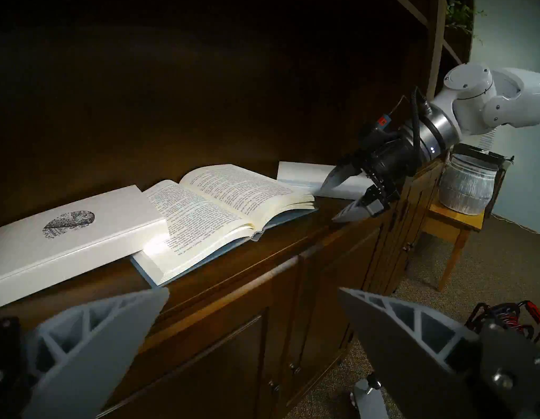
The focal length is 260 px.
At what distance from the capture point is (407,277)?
5.006 feet

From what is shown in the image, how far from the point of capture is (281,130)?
27.87 inches

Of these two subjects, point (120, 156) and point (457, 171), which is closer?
point (120, 156)

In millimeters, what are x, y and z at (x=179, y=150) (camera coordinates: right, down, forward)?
(-182, -121, 507)

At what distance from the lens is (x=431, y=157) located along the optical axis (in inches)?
15.54

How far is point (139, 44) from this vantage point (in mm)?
383

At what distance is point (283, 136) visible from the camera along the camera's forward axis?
28.36 inches

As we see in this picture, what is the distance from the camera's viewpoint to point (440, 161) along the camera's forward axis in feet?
3.528

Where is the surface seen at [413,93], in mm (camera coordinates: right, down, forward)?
(212, -170, 364)

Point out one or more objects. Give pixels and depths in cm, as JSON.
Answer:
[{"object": "bucket", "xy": [462, 193], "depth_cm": 127.9}]

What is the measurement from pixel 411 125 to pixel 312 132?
0.441 meters

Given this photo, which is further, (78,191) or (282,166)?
(282,166)

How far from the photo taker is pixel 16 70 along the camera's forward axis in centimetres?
26.6

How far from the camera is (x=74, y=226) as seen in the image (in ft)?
1.017

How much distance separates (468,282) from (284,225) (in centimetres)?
170.6

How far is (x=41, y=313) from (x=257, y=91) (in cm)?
58.4

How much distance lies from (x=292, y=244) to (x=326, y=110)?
54.7cm

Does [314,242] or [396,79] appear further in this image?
[396,79]
